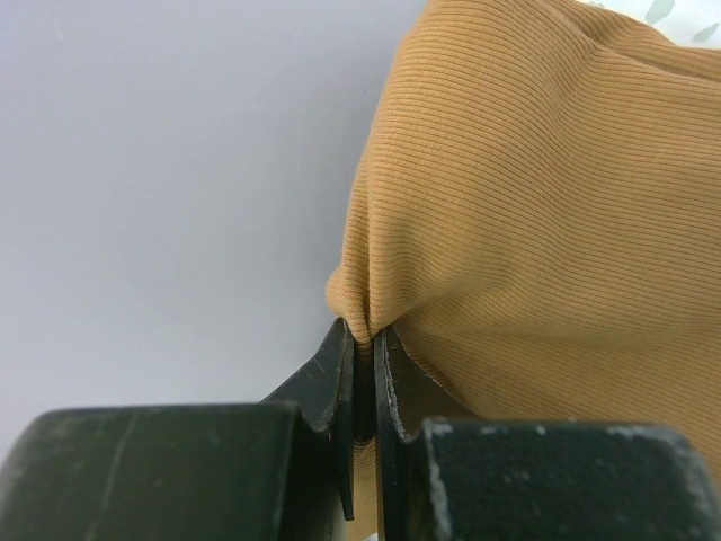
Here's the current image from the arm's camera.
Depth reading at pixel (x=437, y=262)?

14.7cm

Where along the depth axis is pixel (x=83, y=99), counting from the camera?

22.1cm

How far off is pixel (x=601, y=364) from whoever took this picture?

17.9cm

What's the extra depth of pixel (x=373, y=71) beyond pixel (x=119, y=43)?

6.9cm

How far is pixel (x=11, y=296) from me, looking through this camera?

25.0cm

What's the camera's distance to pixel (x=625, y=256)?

16.5cm

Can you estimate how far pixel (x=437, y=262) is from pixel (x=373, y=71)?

18.9cm

